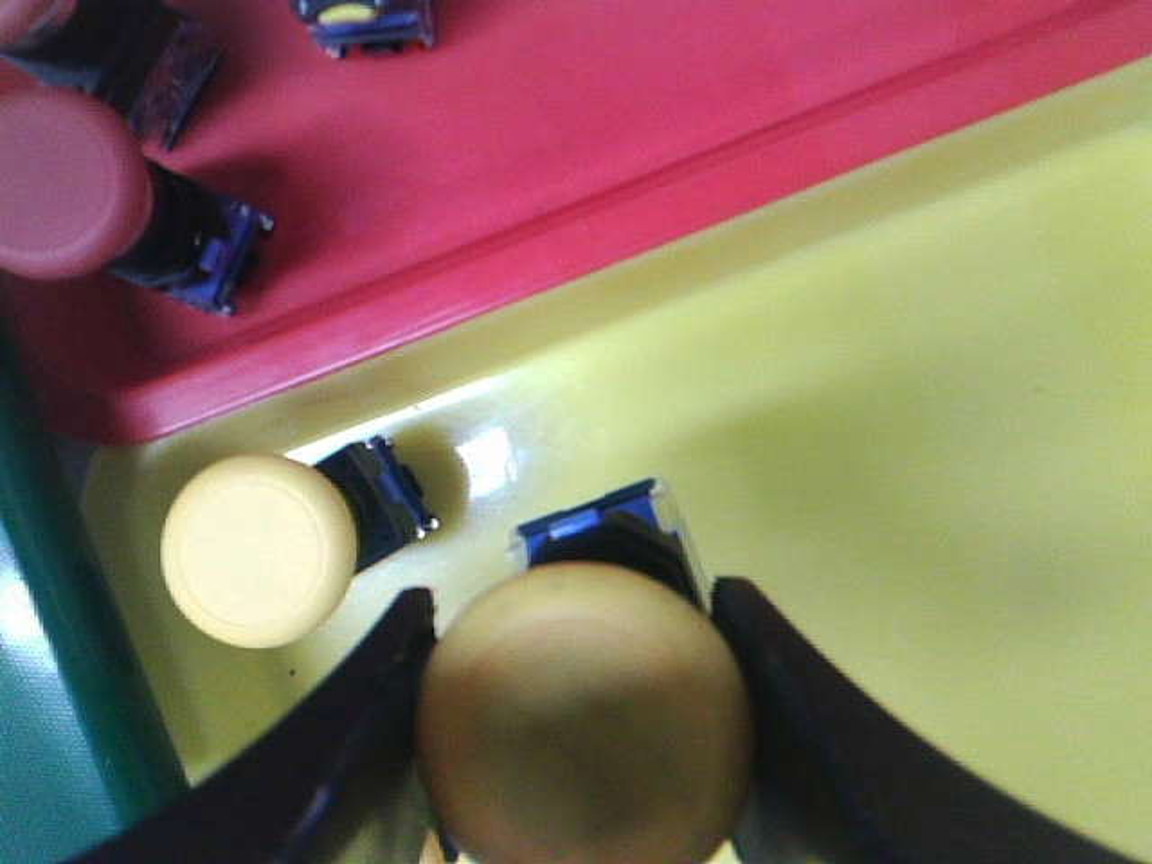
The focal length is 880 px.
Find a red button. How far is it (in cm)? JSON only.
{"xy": [72, 180], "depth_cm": 17.8}
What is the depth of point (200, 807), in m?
0.069
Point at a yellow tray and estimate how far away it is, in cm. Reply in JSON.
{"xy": [936, 468], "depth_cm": 24.8}
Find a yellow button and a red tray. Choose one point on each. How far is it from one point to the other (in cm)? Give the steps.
Yellow button: at (585, 711), depth ≈ 8.7 cm
Red tray: at (594, 162), depth ≈ 25.0 cm
Gap in the image plane ≈ 9.9 cm
Depth gap = 25.0 - 8.7 = 16.3 cm
Straight-line distance = √(gap in the image plane² + depth gap²) = √(9.9² + 16.3²) = 19.1 cm
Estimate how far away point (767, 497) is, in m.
0.250
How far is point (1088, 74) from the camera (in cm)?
21.7
